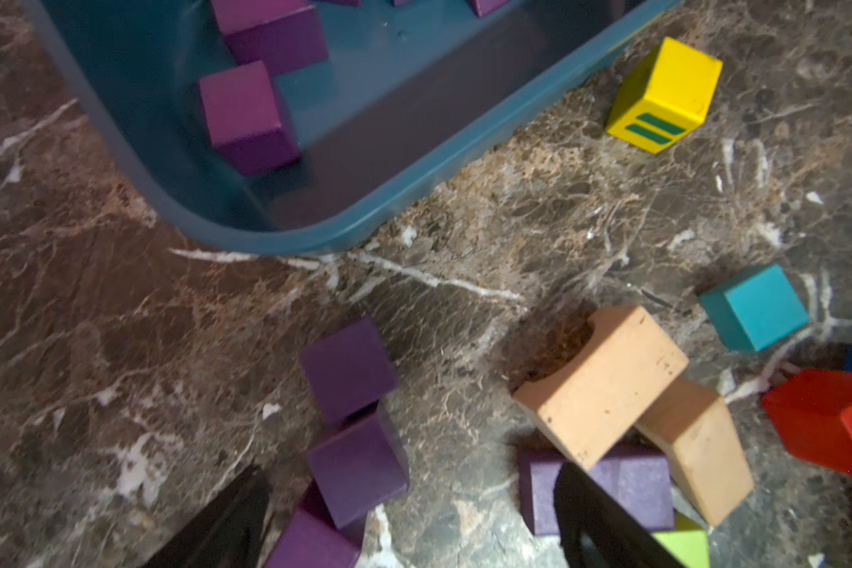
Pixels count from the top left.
Input: If someone blew on the yellow cube at (663, 103) from the side facing away from the middle of the photo, which way would it drift in the image, right or left? Return JSON.
Output: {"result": "left"}
Input: In the camera's view, which way, right or left, should the purple brick at (272, 30) be pushed to move it away from the gripper? Return JSON.
Output: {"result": "left"}
Input: If the two vertical halves of the frame changed places, would the yellow cube at (663, 103) be found to the left of the centre line? Return JSON.
Output: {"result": "yes"}
Input: If pixels are streamed from the bottom row upward, does the purple cube at (345, 364) arrive after the yellow cube at (663, 103)? Return JSON.
Output: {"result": "no"}
